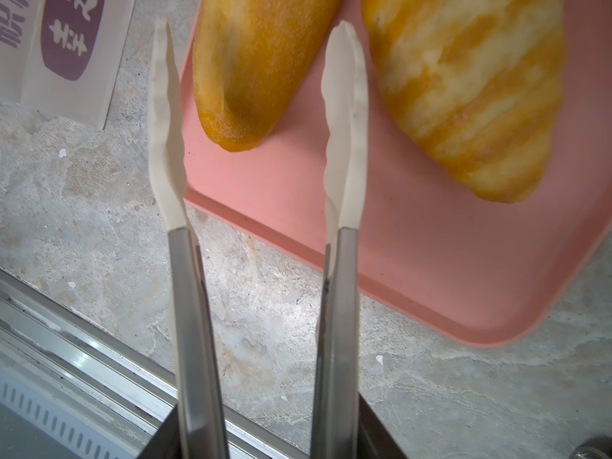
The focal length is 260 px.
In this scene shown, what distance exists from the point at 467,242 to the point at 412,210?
0.127 ft

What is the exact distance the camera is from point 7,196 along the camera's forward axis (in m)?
0.209

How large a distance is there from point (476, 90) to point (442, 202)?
0.069m

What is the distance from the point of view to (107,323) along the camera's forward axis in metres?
0.213

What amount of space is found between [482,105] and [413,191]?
2.35 inches

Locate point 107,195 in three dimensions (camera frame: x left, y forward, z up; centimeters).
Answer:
(17.1, 20.1, 2.8)

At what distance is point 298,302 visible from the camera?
198 mm

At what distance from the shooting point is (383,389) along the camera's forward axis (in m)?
0.199

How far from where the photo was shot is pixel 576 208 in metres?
0.176

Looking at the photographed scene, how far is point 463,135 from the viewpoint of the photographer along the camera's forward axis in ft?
0.452

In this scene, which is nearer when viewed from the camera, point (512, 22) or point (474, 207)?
point (512, 22)

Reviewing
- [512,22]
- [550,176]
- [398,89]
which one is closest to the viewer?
[512,22]

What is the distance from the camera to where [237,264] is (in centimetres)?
19.8

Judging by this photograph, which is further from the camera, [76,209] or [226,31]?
[76,209]

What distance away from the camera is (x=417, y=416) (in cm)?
19.9

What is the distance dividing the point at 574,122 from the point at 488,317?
115 millimetres

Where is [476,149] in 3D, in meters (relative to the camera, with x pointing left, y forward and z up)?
(-0.080, 0.140, 0.035)

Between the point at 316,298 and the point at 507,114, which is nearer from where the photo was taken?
the point at 507,114

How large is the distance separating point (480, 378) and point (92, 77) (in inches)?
13.51

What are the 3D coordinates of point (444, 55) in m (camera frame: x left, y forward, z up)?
(-0.056, 0.124, 0.068)

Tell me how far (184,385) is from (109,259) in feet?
0.673

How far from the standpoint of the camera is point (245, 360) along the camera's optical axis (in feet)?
0.674

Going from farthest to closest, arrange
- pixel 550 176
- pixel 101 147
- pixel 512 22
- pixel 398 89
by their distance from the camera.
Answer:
1. pixel 101 147
2. pixel 550 176
3. pixel 398 89
4. pixel 512 22
